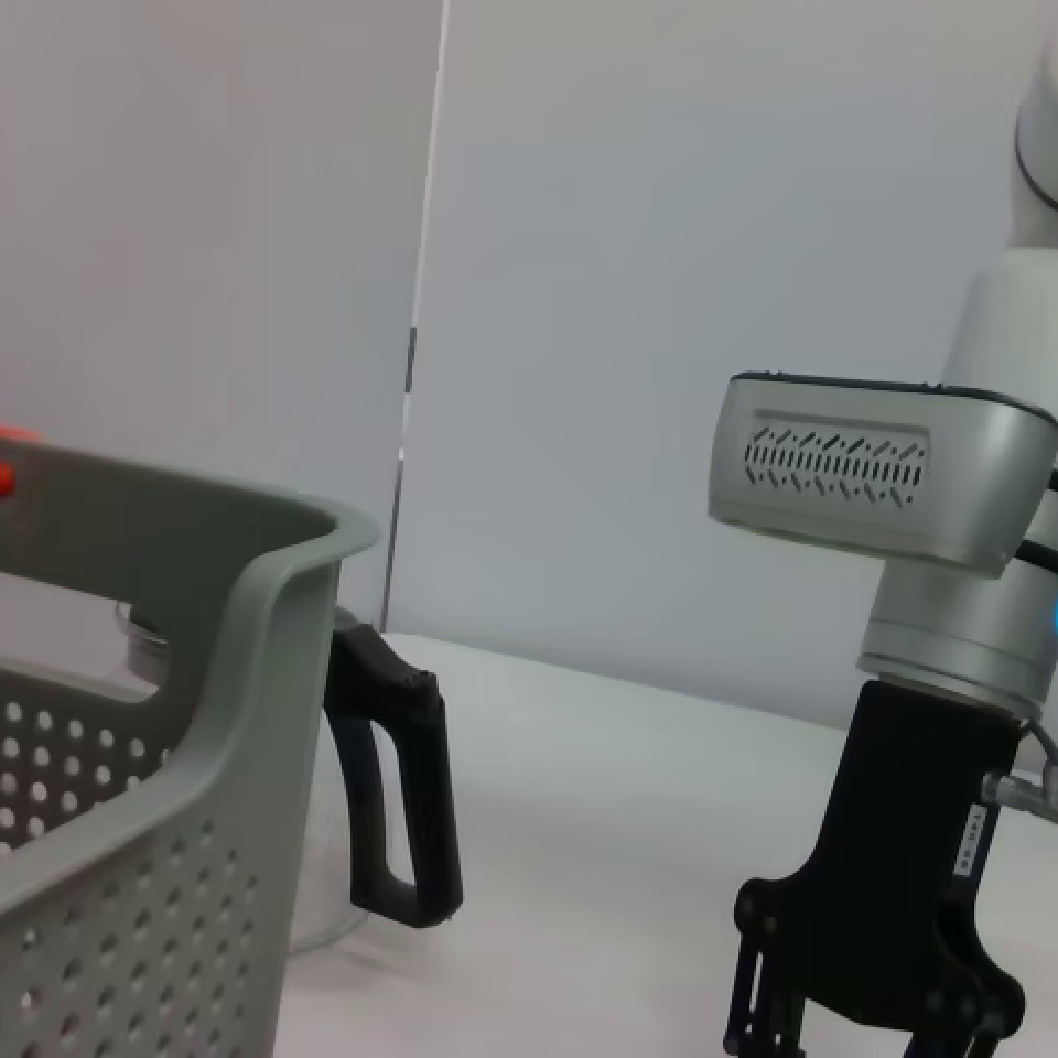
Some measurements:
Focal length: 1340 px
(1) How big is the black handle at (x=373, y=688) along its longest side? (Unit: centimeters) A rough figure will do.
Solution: 11 centimeters end to end.
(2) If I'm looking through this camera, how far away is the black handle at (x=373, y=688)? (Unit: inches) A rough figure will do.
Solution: Around 19 inches.
